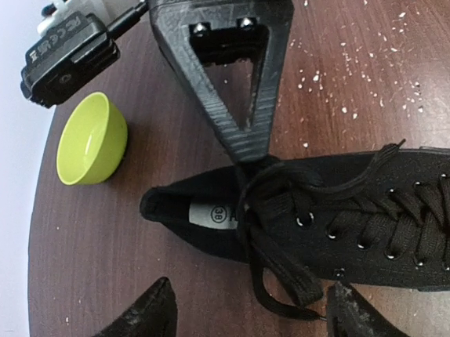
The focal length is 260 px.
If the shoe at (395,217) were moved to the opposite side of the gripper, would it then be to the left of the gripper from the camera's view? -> yes
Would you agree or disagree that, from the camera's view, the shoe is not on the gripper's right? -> disagree
